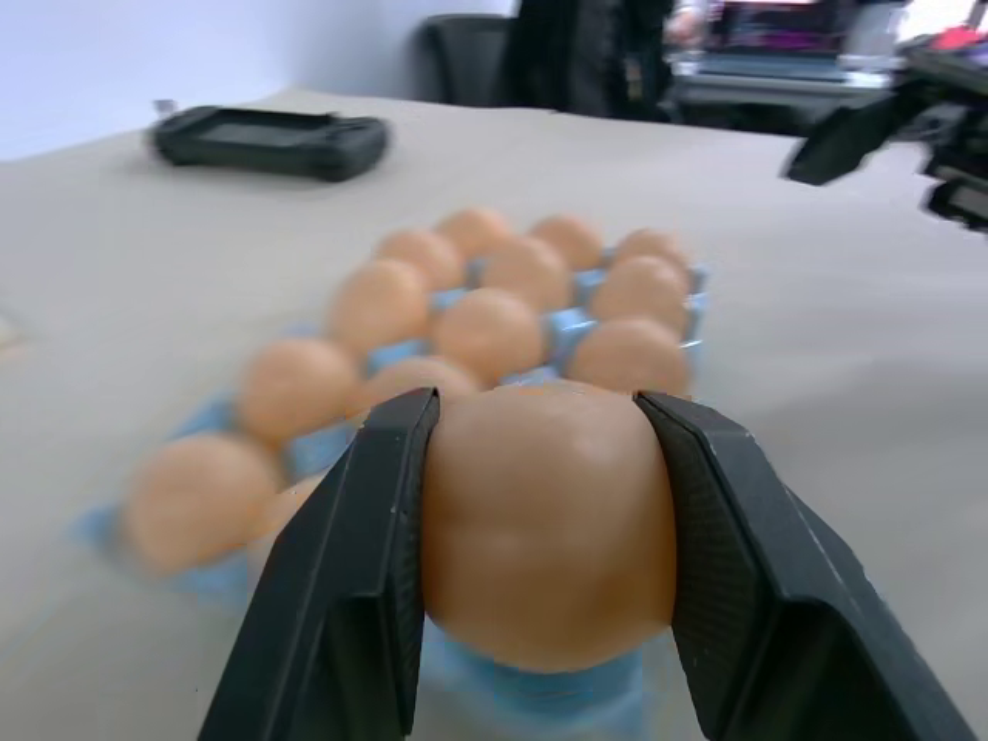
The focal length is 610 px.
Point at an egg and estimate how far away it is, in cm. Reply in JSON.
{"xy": [550, 528], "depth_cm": 7.7}
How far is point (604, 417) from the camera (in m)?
0.087
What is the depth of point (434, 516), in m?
0.082
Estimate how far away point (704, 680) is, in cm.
7.2
